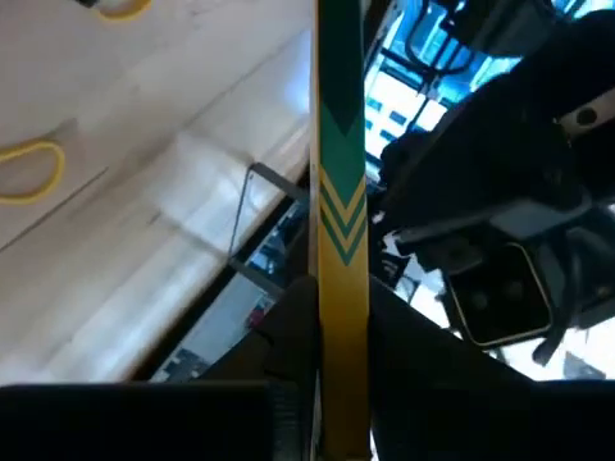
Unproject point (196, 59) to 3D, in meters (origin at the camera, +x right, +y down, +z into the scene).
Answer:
(-0.062, -0.096, 0.232)

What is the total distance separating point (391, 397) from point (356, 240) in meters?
0.029

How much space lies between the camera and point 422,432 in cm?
6.4

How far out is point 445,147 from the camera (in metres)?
0.161

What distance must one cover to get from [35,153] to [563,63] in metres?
0.210

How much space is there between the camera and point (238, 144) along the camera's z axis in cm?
36.8

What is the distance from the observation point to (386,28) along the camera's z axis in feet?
1.727

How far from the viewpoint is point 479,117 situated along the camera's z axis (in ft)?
0.524

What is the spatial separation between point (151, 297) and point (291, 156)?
272 mm

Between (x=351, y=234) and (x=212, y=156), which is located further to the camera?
(x=212, y=156)

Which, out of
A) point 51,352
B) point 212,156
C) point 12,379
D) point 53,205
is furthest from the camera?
point 212,156

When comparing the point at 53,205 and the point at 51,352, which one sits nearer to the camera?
the point at 53,205

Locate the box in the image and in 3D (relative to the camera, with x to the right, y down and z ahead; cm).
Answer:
[341,192], at (0.7, -0.7, 8.2)

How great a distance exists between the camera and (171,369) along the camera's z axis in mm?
527

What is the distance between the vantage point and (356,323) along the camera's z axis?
3.17 inches

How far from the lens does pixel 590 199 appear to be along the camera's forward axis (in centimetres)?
15.3

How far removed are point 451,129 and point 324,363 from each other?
117 millimetres

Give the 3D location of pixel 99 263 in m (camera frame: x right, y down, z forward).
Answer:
(-0.134, 0.021, 0.266)
